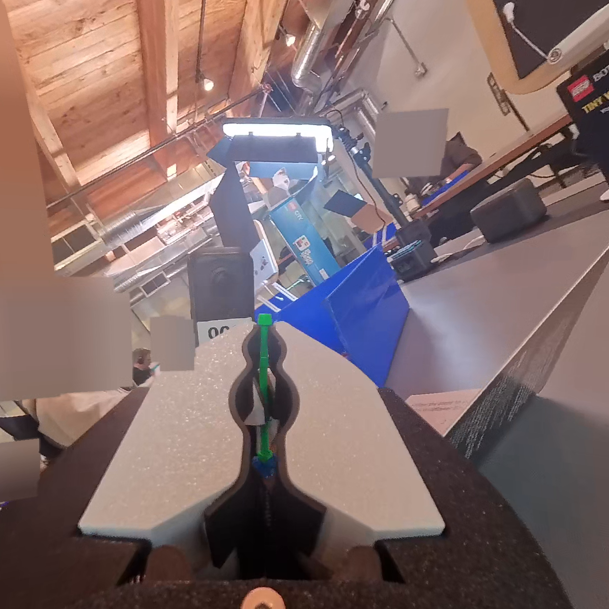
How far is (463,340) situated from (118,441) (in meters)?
0.329

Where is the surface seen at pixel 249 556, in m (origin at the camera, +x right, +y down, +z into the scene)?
(-0.020, 0.091, 0.124)

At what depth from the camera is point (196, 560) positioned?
0.064 metres

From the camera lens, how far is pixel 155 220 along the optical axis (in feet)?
16.098

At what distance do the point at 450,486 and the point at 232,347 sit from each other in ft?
0.214

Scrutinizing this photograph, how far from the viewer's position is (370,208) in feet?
10.145

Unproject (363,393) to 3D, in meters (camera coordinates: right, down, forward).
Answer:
(0.014, 0.023, 0.094)

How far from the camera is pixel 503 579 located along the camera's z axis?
0.056m

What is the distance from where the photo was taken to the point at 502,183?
2063 mm

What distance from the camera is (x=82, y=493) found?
62mm

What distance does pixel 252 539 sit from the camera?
0.391ft

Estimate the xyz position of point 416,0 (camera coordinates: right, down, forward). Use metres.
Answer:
(1.205, -3.327, 4.874)

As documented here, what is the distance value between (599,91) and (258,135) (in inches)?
30.85

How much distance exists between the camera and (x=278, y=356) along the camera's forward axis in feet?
0.367

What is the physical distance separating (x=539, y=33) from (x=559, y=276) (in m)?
0.293

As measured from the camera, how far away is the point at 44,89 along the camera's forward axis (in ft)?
10.839
